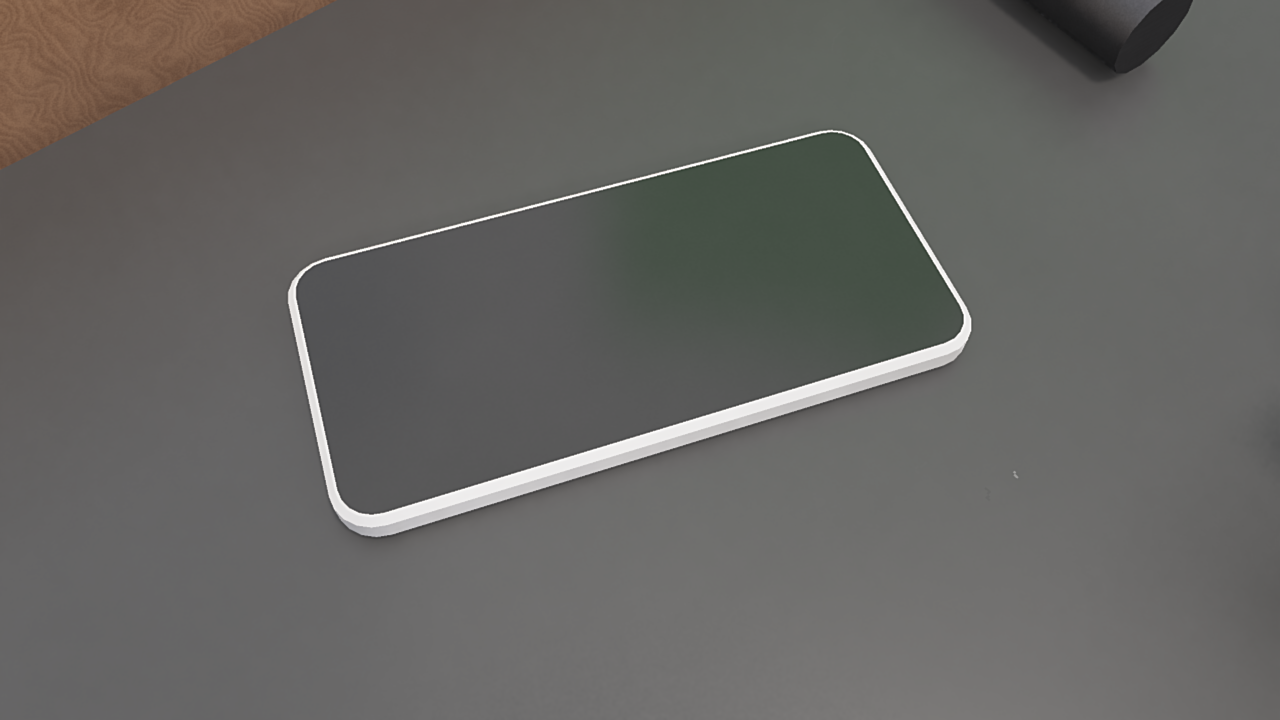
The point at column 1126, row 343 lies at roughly 24.9 cm from the camera.
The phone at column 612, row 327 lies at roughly 24.0 cm from the camera.
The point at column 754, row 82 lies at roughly 29.3 cm from the camera.
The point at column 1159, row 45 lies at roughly 29.5 cm from the camera.
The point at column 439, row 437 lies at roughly 22.5 cm from the camera.
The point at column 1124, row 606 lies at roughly 21.6 cm from the camera.
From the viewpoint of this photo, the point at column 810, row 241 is 25.3 cm away.
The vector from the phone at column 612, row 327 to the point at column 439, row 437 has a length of 4.6 cm.
